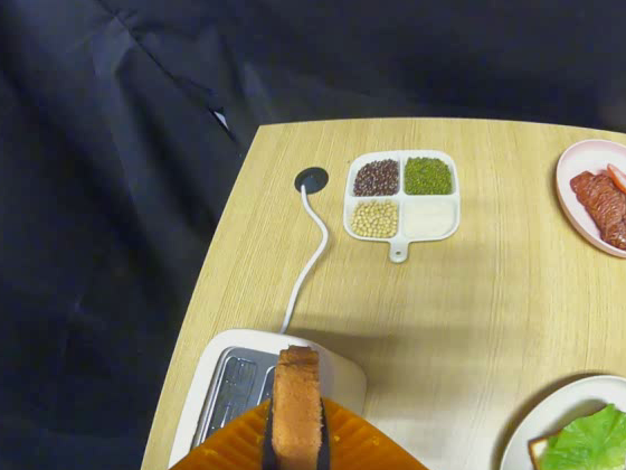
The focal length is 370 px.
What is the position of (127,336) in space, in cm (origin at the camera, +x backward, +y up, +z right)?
(-77.1, -27.5, -44.5)

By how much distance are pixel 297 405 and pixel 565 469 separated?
0.353 m

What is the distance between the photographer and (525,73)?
0.482m

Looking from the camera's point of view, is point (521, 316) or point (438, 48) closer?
point (521, 316)

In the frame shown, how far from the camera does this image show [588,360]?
0.306m

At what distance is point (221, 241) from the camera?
558mm

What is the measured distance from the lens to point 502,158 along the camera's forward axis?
48.5cm

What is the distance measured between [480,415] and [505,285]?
0.572 feet

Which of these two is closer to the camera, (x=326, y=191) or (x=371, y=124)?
(x=326, y=191)

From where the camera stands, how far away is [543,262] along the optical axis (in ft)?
1.270

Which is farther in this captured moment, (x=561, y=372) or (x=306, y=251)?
(x=306, y=251)

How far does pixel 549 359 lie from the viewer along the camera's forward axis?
325mm

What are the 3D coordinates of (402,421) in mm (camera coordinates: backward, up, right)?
(-341, -229, 100)

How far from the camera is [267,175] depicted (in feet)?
1.986

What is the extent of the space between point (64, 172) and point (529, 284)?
87.1 centimetres

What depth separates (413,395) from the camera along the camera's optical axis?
354 mm

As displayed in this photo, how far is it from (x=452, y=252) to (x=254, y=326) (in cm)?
27.6

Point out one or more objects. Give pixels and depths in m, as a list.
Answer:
- white plate [558, 414]: 0.276 m
- white toaster [234, 381]: 0.270 m
- wooden table [491, 308]: 0.381 m
